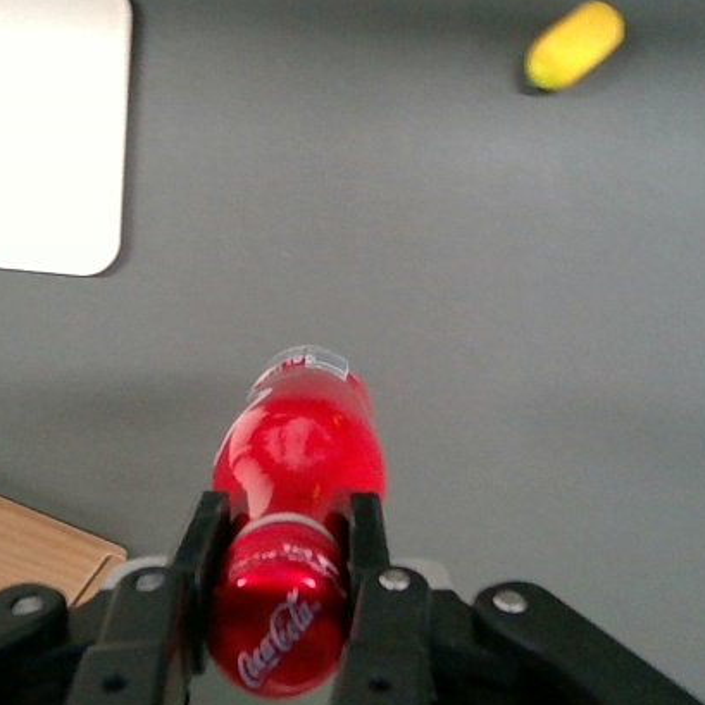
In camera depth, does carrying the yellow lemon-like fruit at (586, 33) to the bottle take it farther from the lens or closer to the lens?
closer
I'm curious, is the yellow lemon-like fruit at (586, 33) narrower than 1.1 in?
Nope
In the image, should the yellow lemon-like fruit at (586, 33) move up or down to reach the bottle?
down
The yellow lemon-like fruit at (586, 33) stays where it is. Does the bottle need to be moved left or right to reach it?
right
